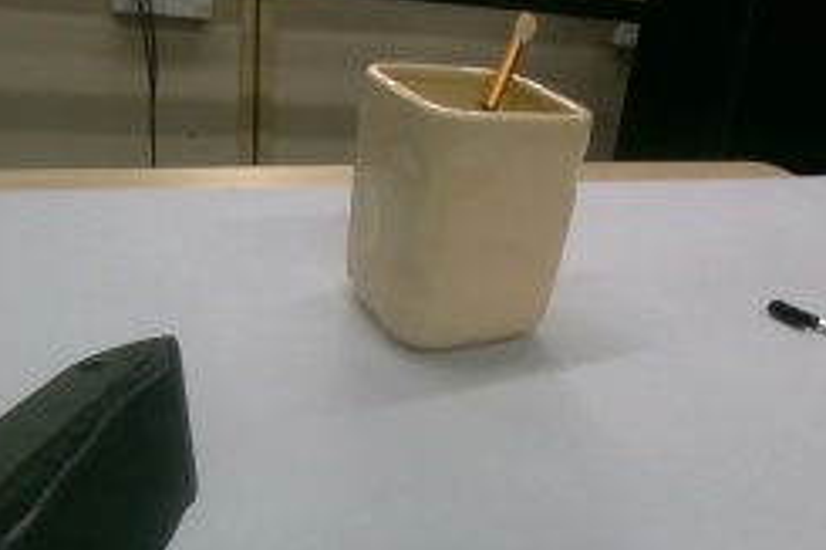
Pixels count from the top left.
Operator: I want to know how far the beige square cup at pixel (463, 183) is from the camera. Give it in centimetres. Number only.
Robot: 28.5
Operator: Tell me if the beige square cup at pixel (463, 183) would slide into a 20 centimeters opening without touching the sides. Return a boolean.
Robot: True
